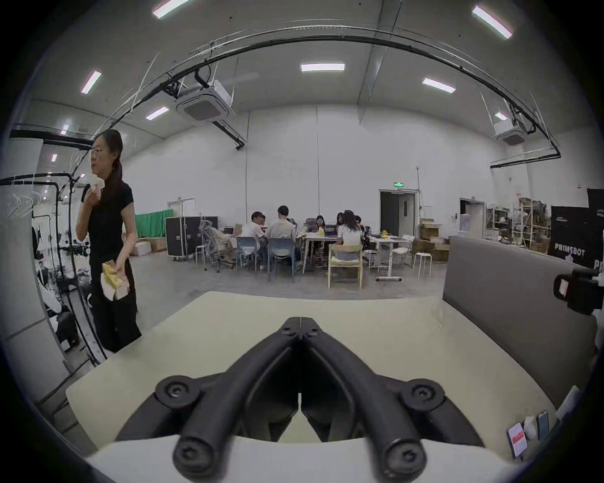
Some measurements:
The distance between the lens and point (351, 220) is 2.87 m.
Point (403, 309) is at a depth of 1.06 m.
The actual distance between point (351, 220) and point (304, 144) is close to 4.21 m.
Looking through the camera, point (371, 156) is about 5.49 m away.
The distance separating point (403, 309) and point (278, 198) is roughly 5.55 m.
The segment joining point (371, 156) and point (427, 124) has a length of 3.20 m.
